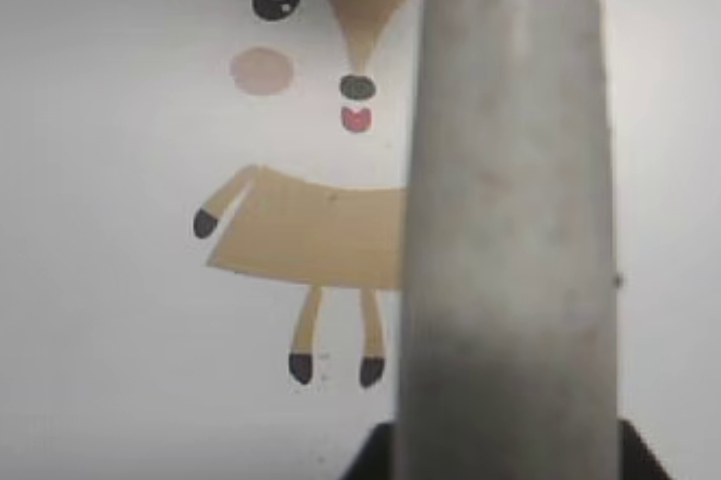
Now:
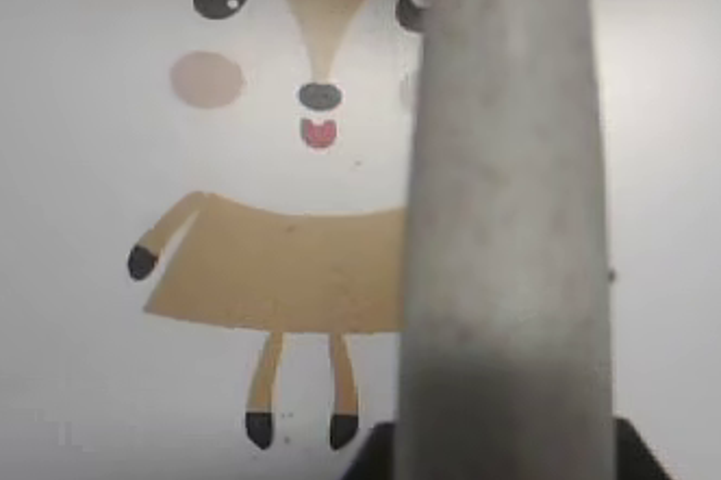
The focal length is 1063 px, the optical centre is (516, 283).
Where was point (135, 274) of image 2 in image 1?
[199, 234]
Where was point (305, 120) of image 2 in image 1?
[344, 108]
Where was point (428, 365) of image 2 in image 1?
moved
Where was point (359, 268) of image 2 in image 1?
[388, 234]
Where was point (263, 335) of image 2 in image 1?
[305, 288]
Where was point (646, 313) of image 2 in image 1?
[628, 278]
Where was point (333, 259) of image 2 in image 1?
[366, 226]
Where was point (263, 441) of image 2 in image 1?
[304, 378]
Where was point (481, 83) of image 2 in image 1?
moved
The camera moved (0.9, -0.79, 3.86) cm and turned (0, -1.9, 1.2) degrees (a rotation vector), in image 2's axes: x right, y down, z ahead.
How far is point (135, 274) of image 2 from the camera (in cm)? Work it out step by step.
Match in image 1: (199, 234)
Lens distortion: small
With the camera's turn undone = (199, 234) rotated by (0, 1.9, -1.2) degrees = (236, 241)
Parallax in x = 236 − 135 = 101 px
Pixels from centre = 236 − 516 = -280 px
Depth = (focal length × move right − pixels from centre × move ahead) ÷ parallax = (1063 × 0.9 − (-280) × 3.86) ÷ 101 = (956.7 − (-1080.8)) ÷ 101 = 2037.5 ÷ 101 = 20.2 cm
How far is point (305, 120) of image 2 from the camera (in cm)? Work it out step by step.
Match in image 1: (344, 108)
Lens distortion: small
With the camera's turn undone = (344, 108) rotated by (0, 1.9, -1.2) degrees = (376, 112)
Parallax in x = 376 − 305 = 71 px
Pixels from centre = 376 − 516 = -140 px
Depth = (focal length × move right − pixels from centre × move ahead) ÷ parallax = (1063 × 0.9 − (-140) × 3.86) ÷ 71 = (956.7 − (-540.4)) ÷ 71 = 1497.1 ÷ 71 = 21.1 cm
